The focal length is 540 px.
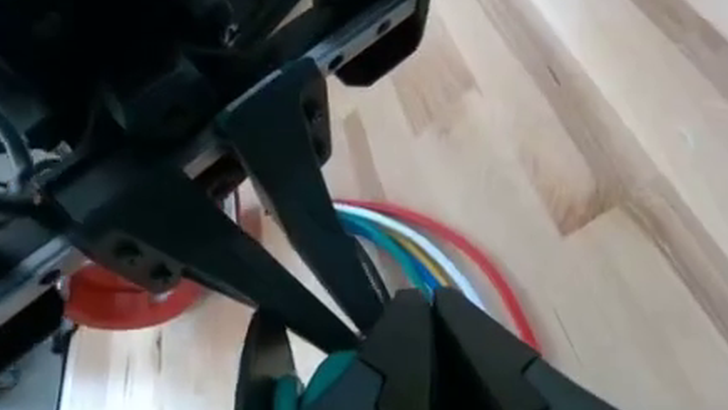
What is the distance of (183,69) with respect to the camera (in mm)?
139

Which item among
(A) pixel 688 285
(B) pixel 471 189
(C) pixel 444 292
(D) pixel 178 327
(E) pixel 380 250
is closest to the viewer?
(C) pixel 444 292

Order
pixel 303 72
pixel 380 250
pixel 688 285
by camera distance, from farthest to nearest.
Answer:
pixel 380 250, pixel 688 285, pixel 303 72

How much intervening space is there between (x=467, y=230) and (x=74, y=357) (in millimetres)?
466

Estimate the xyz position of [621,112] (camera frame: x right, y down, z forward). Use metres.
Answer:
(0.104, -0.037, 0.215)

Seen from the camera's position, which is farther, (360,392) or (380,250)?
(380,250)

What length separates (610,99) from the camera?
221 mm

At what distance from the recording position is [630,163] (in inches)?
8.07

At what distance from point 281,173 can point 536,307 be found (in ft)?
0.405

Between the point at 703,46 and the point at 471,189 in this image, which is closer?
the point at 703,46

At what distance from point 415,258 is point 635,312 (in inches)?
4.01

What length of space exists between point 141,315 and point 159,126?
0.286m

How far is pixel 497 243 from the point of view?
9.25 inches

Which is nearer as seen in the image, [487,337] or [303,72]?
[487,337]

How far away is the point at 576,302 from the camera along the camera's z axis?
200mm

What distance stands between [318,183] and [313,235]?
0.045ft

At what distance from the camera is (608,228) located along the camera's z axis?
20.2 cm

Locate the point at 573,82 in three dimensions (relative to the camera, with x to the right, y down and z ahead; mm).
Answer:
(93, -54, 237)

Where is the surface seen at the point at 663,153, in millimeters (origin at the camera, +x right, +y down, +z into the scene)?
(111, -19, 197)

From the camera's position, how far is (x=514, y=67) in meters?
0.264

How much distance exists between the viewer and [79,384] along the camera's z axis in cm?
50.8

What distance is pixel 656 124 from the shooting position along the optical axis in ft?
0.666

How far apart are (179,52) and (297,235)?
5.6cm
